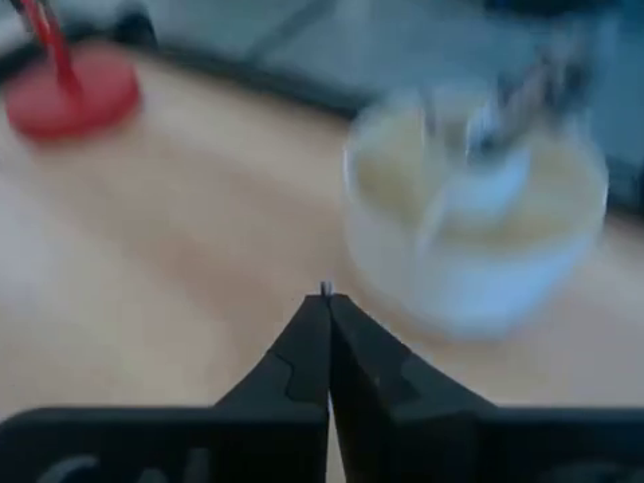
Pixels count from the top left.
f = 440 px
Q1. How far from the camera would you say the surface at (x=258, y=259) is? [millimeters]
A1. It's roughly 347 mm from the lens.

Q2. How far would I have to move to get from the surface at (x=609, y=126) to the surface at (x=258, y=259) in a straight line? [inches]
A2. It comes to 75.5 in.

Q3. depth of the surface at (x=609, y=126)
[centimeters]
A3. Around 178.1 cm.

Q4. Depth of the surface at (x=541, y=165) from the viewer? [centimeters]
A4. Depth: 29.0 cm.

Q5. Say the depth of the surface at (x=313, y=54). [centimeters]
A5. Around 230.6 cm.

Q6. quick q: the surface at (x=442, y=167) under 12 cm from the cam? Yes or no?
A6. no

